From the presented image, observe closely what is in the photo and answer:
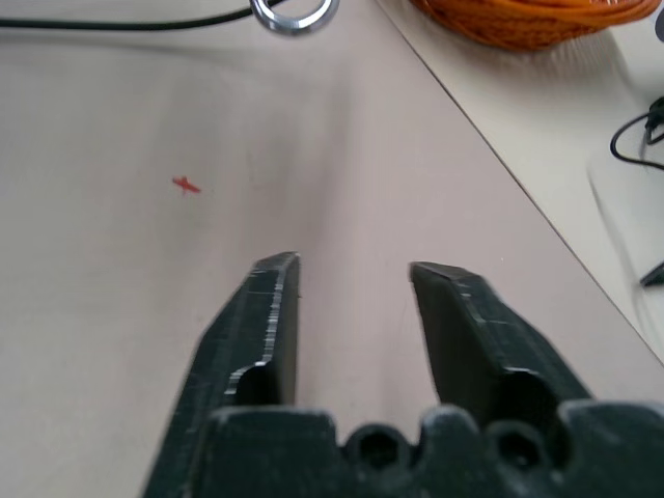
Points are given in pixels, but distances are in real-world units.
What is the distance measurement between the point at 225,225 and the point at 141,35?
0.156 m

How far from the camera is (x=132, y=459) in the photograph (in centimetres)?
15.1

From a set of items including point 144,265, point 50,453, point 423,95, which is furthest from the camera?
point 423,95

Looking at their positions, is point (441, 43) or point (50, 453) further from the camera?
point (441, 43)

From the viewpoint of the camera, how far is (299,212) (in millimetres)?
230

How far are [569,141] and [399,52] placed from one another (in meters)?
0.158

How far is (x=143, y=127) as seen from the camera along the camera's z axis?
9.09 inches

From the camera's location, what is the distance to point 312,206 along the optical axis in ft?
0.768

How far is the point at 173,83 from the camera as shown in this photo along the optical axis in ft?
0.835

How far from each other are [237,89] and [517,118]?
0.225 metres

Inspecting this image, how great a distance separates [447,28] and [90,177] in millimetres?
331

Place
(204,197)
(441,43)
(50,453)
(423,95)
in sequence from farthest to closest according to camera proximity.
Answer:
(441,43), (423,95), (204,197), (50,453)

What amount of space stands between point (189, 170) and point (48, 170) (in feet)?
0.222

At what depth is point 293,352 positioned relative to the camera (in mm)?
79

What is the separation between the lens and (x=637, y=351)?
0.241m

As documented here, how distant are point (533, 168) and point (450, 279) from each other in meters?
0.269

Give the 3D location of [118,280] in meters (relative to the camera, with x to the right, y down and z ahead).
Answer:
(-0.095, 0.015, 0.183)

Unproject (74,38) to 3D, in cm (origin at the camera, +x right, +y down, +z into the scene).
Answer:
(-15.8, -13.0, 25.1)

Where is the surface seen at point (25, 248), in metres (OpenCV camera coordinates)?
(-0.135, 0.000, 0.180)

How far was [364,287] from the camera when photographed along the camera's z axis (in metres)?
0.215

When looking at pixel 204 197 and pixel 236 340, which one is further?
pixel 204 197

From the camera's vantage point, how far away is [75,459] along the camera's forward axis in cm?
14.7

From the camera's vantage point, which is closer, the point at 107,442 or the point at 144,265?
the point at 107,442
